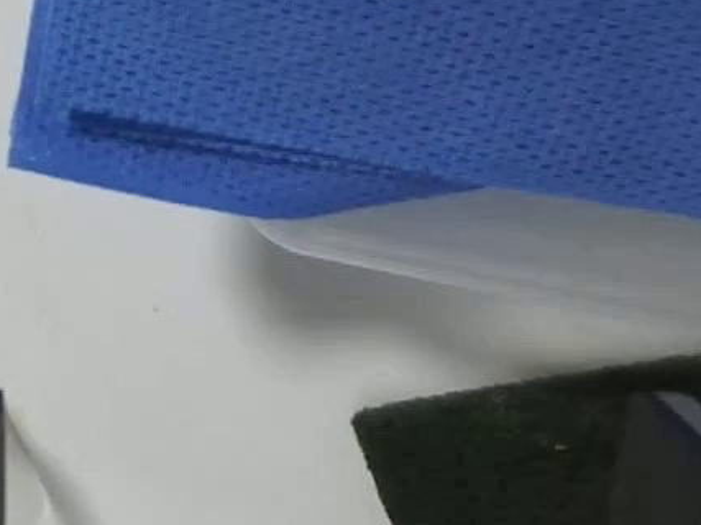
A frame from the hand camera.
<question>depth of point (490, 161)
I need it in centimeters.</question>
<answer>28.0 cm.</answer>
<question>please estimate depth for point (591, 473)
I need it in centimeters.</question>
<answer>35.2 cm.</answer>
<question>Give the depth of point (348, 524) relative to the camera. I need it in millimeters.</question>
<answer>395 mm.</answer>
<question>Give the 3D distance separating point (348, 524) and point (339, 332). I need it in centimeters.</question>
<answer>7.1 cm.</answer>
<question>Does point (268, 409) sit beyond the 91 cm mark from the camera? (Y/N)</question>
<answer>N.</answer>
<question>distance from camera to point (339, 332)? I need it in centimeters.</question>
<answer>36.6 cm.</answer>
